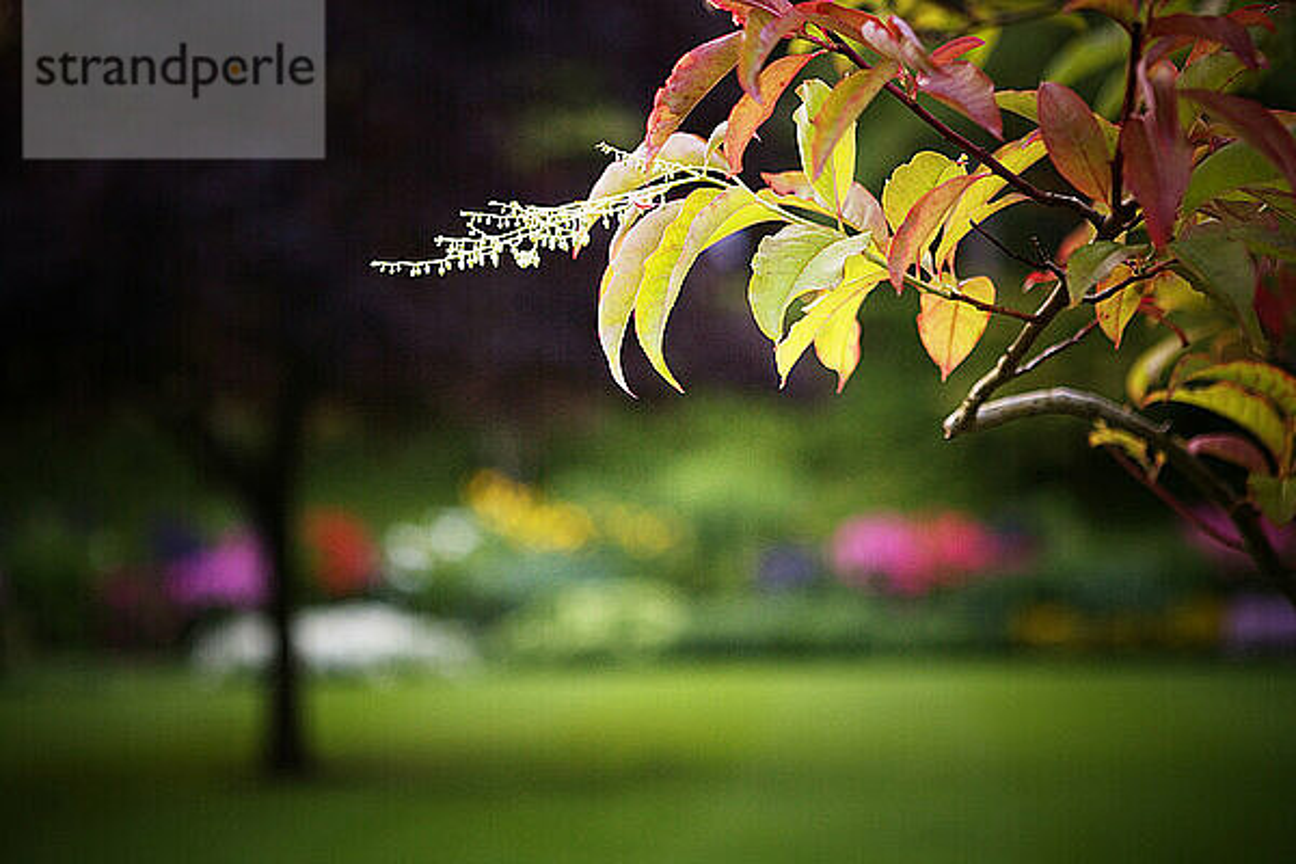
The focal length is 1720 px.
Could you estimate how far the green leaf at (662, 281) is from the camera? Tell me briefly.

Its depth is about 98.0 cm.

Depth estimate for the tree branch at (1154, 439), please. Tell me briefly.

The tree branch at (1154, 439) sits about 109.3 cm away.

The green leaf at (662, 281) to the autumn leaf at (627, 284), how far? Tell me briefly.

Close to 2.0 cm.

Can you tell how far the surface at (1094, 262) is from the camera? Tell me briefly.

Roughly 88.4 cm.

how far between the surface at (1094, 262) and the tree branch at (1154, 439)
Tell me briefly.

I'd say 24.6 cm.

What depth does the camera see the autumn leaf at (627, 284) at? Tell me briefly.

The autumn leaf at (627, 284) sits about 97.9 cm away.

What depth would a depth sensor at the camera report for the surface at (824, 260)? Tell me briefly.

That's 92.8 cm.

